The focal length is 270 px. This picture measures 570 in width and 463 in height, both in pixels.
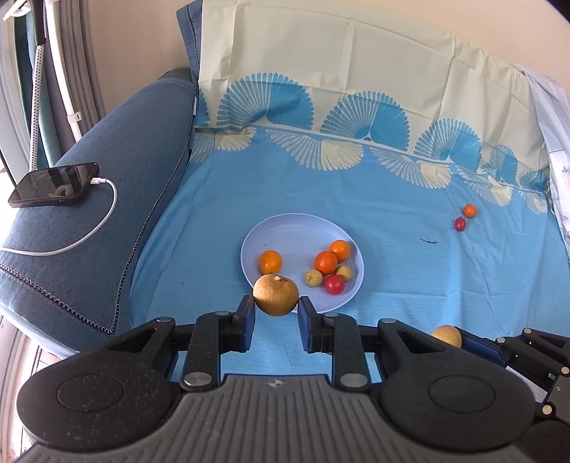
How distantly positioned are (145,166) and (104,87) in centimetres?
71.6

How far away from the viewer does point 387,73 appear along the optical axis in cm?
57.6

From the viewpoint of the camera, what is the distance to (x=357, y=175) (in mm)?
609

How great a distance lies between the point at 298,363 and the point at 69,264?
0.310 meters

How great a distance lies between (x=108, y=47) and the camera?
618 mm

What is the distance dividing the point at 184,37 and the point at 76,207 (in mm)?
590

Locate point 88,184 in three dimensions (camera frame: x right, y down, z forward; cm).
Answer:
(-24.6, -7.0, 27.4)

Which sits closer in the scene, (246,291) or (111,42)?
(246,291)

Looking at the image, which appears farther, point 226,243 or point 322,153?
point 322,153

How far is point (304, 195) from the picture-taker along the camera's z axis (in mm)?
545

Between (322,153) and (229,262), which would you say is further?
(322,153)

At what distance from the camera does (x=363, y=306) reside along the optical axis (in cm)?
38.6

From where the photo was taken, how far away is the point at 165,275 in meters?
0.390

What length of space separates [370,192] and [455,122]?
17.00 inches

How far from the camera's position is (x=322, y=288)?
39.9 cm

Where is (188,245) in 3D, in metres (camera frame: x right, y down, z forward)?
(-0.152, 0.013, 0.434)

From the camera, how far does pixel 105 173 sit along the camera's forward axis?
32.0cm

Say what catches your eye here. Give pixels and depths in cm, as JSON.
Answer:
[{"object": "blue sheet", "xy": [410, 271], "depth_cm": 43.8}, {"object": "round fruit", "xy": [276, 295], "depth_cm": 13.8}, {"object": "tomato", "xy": [334, 284], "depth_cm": 38.5}, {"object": "phone", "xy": [53, 185], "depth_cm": 26.3}, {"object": "plate", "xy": [281, 228], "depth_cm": 46.8}]
